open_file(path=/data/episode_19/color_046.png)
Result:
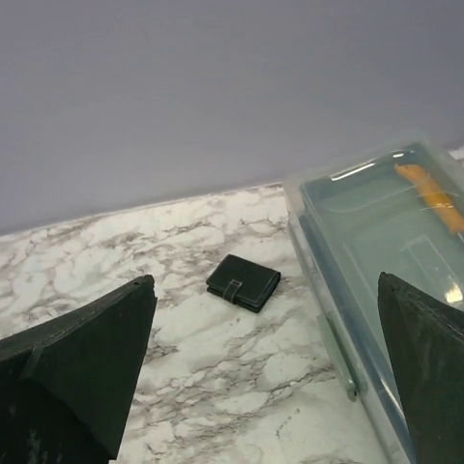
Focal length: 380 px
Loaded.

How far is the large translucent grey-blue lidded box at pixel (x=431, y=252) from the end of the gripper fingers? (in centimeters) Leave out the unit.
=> 29.5
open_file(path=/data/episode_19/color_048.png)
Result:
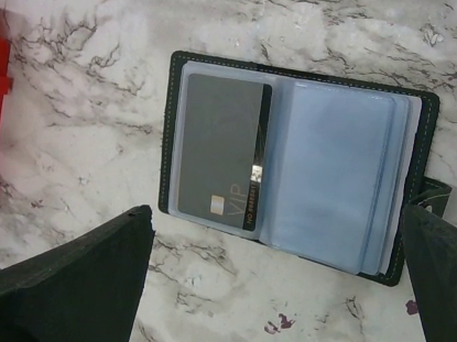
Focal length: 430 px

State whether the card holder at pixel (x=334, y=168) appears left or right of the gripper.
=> right
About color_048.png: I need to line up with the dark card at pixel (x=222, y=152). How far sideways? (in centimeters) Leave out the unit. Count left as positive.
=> +3.5
